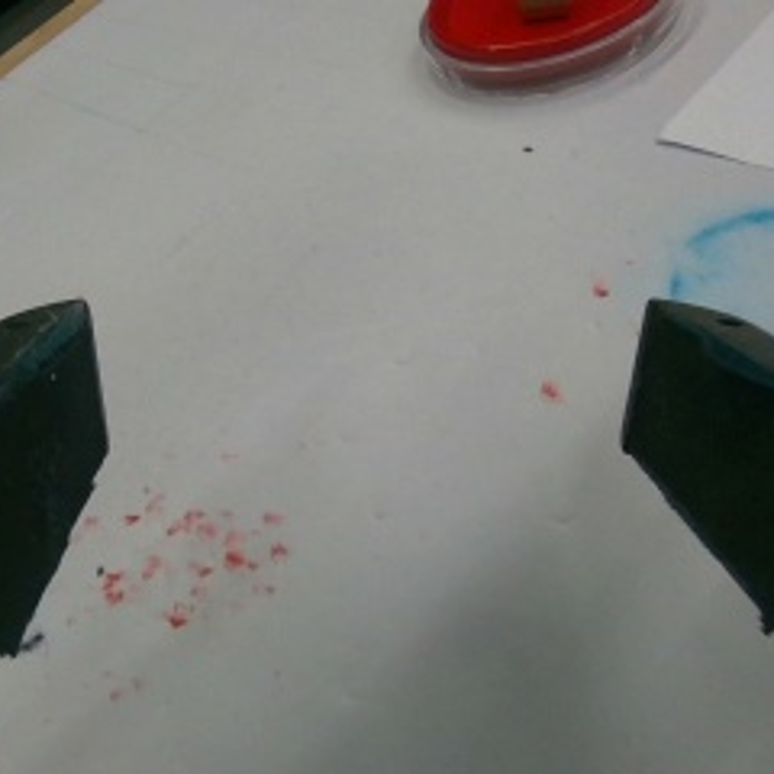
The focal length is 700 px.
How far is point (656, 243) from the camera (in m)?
0.163
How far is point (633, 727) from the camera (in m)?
0.109
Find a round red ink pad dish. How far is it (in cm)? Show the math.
Location: (498, 53)
Endpoints: (424, 45), (656, 45)
Size in the image = 656 − 424 = 232 px
Physical size ≈ 6.9 cm
Depth = focal length × physical size / size in the image = 700 × 6.9 / 232 = 20.8 cm
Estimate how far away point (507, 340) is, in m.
0.161
